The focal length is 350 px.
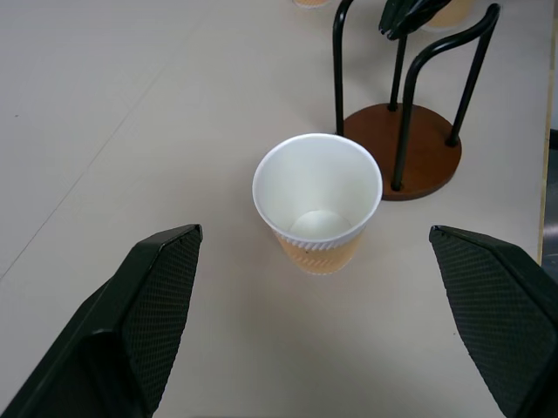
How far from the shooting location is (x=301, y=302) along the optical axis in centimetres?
23.5

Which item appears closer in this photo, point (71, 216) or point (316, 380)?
point (316, 380)

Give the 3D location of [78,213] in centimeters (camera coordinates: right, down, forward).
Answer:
(-18.0, 0.3, 30.8)

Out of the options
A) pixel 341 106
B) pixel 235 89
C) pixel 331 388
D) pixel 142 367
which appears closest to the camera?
pixel 142 367

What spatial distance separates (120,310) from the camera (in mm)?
60

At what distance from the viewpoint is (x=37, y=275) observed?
0.282 m

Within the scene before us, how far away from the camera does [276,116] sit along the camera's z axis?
0.336m

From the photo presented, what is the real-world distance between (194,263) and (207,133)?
0.257 meters

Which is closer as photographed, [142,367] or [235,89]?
[142,367]

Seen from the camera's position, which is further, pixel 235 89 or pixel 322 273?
pixel 235 89

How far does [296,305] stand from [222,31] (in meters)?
0.346

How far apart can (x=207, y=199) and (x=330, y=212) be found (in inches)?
4.29

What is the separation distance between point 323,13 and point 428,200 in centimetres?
27.0

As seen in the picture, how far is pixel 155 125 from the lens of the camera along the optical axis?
350 mm

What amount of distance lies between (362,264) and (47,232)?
273mm

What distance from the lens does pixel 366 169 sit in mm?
202

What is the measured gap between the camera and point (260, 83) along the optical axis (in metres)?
0.365

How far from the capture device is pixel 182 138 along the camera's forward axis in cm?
33.6

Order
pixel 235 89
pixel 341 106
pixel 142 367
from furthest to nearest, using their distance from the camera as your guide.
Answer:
pixel 235 89
pixel 341 106
pixel 142 367

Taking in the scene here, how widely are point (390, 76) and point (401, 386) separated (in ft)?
0.877

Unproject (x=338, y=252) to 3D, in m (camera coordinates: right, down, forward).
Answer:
(0.036, 0.025, 0.206)

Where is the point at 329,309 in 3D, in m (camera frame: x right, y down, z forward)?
(0.034, 0.067, 0.231)

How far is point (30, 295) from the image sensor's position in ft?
0.896
